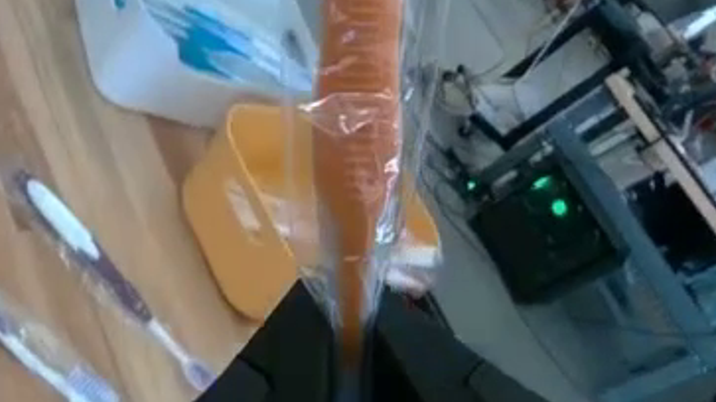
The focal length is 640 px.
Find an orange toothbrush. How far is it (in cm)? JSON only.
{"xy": [356, 142], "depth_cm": 9.4}
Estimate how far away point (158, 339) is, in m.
0.388
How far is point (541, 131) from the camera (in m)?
3.175
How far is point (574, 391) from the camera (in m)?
2.733
